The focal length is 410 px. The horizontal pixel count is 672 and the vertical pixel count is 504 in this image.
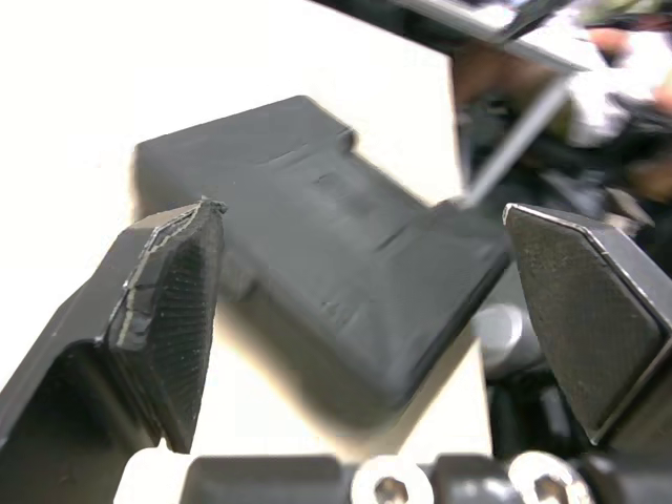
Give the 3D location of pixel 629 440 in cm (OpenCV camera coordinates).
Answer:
(4.5, 2.9, 6.3)

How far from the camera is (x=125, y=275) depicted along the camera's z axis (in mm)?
62

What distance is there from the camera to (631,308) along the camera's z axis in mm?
60

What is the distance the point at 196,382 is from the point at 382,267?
220 mm

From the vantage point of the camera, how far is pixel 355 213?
1.028ft

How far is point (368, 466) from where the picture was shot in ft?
0.178

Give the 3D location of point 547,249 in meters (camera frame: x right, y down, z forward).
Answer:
(0.042, 0.000, 0.083)

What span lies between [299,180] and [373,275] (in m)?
0.094

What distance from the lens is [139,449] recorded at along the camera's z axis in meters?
0.066

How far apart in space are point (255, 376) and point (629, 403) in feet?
0.685

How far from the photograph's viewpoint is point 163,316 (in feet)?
0.202

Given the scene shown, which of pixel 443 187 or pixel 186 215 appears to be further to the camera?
pixel 443 187

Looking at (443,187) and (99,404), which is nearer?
(99,404)

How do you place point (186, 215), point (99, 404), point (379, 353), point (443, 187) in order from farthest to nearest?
point (443, 187), point (379, 353), point (186, 215), point (99, 404)

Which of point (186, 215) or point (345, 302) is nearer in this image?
point (186, 215)

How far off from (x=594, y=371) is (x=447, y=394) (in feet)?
0.739

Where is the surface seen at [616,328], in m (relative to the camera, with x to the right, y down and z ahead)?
(0.044, 0.012, 0.063)

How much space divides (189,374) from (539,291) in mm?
71

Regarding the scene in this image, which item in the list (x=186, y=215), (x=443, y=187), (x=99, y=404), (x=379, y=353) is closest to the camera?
(x=99, y=404)

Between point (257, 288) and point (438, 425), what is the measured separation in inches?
5.64

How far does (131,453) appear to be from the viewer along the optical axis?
0.065 metres

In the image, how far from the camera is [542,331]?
86mm

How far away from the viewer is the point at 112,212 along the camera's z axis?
295 millimetres
